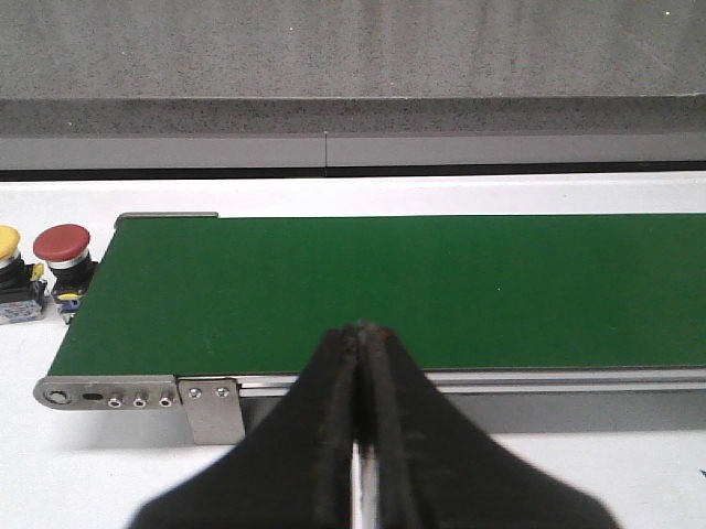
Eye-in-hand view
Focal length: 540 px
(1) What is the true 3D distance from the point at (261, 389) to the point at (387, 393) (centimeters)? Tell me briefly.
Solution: Roughly 25.5cm.
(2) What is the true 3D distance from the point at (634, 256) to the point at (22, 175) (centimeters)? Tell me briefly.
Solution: Roughly 60.1cm.
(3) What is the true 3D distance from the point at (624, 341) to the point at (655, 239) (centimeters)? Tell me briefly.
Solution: Roughly 11.8cm.
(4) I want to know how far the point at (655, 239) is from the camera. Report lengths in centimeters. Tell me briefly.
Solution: About 41.8cm.
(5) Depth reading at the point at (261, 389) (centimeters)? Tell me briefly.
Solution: About 32.4cm from the camera.
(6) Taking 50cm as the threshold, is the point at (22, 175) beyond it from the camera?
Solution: yes
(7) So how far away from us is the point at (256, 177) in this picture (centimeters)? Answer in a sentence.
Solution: I'd say 60.1cm.
